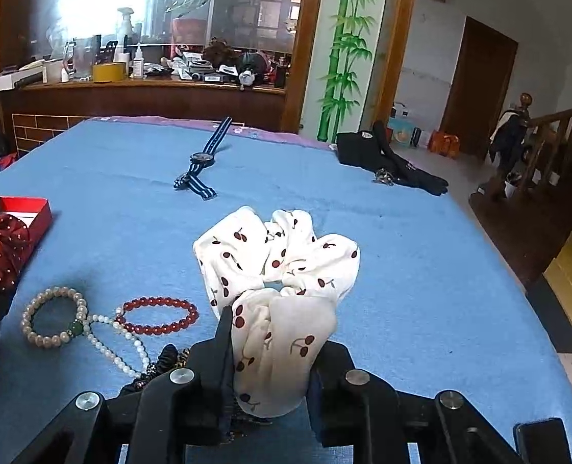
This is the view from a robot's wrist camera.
Which has the larger distance to the camera, the spot at column 360, row 65 or the spot at column 314, row 177?
Answer:
spot at column 360, row 65
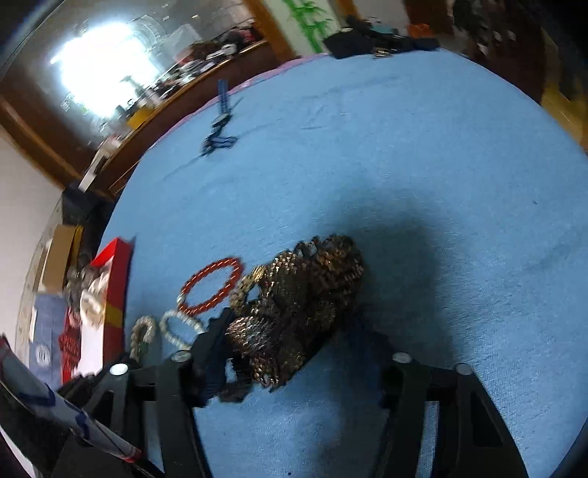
Which has the larger distance to the camera, the spot at column 306, row 178 or the spot at column 244, row 318?
Answer:
spot at column 306, row 178
